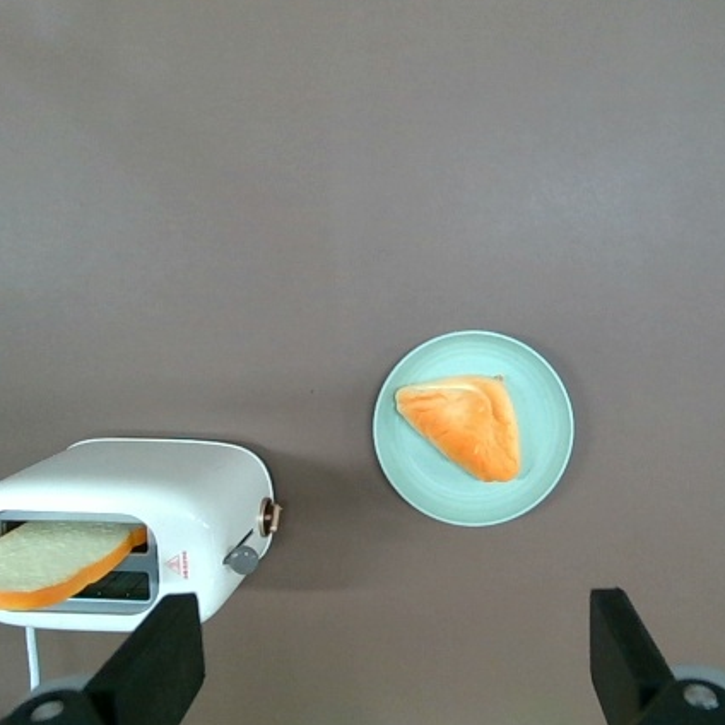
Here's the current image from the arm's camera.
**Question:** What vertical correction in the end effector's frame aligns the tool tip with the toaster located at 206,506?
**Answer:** Move the gripper 12.1 centimetres down.

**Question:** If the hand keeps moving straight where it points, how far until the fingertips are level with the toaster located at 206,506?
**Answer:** Around 38.4 centimetres to go.

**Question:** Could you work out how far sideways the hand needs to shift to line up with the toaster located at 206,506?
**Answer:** For the toaster located at 206,506: 19.2 centimetres left.

